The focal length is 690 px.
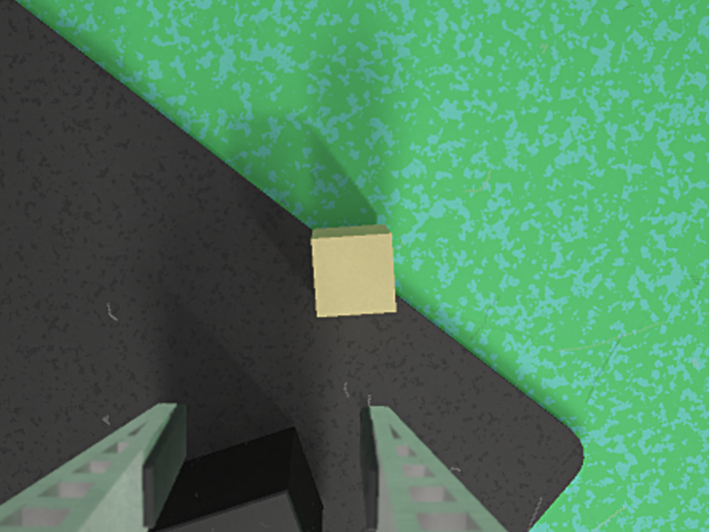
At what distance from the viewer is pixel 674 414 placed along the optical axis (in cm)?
21.1

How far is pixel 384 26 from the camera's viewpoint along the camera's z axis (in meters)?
0.188

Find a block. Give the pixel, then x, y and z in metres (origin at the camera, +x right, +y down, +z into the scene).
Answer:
(352,269), at (0.000, 0.001, 0.177)

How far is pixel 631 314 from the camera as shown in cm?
20.6

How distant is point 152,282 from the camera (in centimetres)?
19.6

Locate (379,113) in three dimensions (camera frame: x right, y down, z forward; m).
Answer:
(0.007, -0.043, 0.193)

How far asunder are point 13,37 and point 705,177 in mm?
197

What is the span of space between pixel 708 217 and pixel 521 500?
3.91 inches

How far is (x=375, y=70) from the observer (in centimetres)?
19.0

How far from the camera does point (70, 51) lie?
0.604 feet

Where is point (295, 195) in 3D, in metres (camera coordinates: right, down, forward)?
(-0.017, -0.020, 0.196)

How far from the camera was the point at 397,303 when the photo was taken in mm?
200

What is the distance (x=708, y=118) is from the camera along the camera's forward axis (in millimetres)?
196
